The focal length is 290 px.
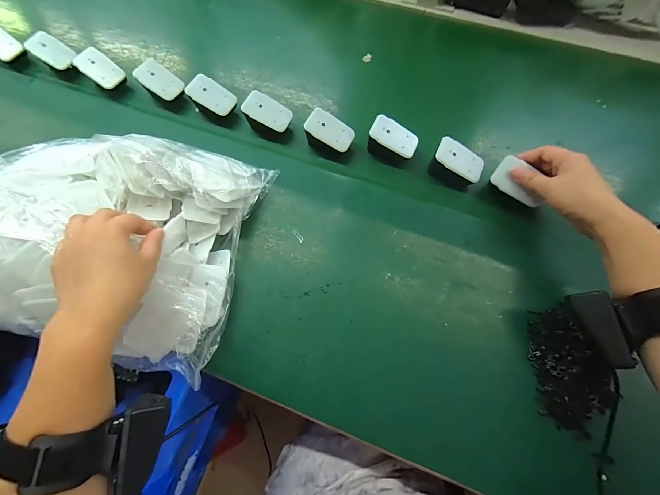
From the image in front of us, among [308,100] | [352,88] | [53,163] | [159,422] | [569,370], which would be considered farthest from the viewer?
[352,88]

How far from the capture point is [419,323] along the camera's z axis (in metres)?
0.360

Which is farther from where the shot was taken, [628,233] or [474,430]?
[474,430]

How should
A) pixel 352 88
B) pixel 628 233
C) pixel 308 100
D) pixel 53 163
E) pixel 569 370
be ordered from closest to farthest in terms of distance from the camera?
pixel 628 233 → pixel 569 370 → pixel 53 163 → pixel 308 100 → pixel 352 88

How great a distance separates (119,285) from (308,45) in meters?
0.669

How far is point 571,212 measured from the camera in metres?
0.312

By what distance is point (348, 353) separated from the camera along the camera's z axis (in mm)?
358

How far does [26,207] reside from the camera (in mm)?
303

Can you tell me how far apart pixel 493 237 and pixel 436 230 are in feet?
0.258

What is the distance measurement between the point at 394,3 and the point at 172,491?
856 millimetres

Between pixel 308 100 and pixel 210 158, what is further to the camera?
pixel 308 100

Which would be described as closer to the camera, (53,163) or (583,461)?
(583,461)

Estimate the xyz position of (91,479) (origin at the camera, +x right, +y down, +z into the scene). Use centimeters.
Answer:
(-17.7, 17.2, 21.6)

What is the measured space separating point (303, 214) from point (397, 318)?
0.599ft

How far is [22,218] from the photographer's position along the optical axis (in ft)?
0.986

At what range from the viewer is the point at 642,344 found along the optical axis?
0.843ft

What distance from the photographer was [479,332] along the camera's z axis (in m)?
0.348

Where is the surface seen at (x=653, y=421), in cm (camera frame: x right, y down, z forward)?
(29.8, 16.0, 26.9)

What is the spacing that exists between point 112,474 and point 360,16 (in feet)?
2.666

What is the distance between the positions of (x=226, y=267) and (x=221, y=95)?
27.1cm

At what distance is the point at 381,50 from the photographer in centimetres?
66.3

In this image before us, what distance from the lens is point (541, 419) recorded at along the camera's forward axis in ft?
1.026

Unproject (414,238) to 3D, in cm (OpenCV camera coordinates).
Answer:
(11.2, -1.2, 38.6)
